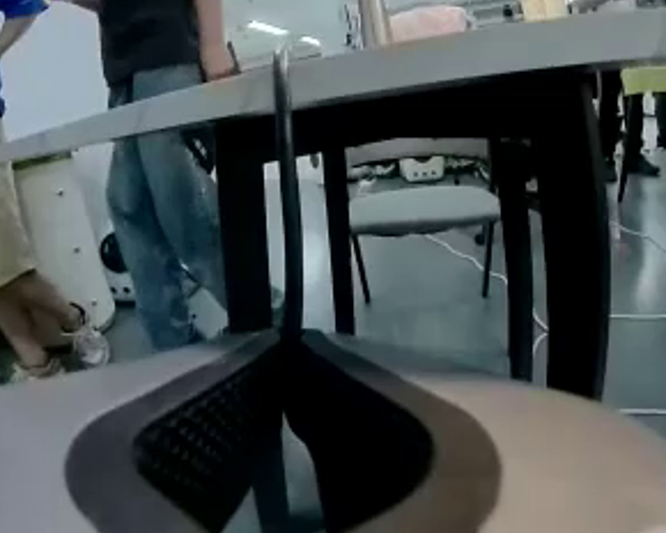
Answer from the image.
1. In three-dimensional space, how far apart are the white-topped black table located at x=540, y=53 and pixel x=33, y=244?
My estimate is 1.41 metres.
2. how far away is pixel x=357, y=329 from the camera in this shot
Depth: 1.20 metres.
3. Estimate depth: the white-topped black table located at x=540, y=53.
0.09 metres, roughly.
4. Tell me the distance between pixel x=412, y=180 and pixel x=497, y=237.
Somewhere around 1.21 metres.
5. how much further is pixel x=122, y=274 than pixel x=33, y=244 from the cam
Around 0.44 metres deeper.
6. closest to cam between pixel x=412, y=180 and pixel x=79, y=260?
Closer: pixel x=79, y=260
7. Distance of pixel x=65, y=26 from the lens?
That's 1.25 metres.
